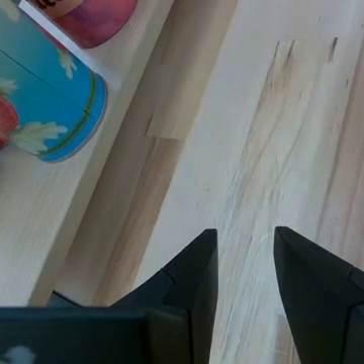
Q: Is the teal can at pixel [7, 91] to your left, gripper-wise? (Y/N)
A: Y
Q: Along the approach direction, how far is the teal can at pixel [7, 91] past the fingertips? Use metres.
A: 0.065m
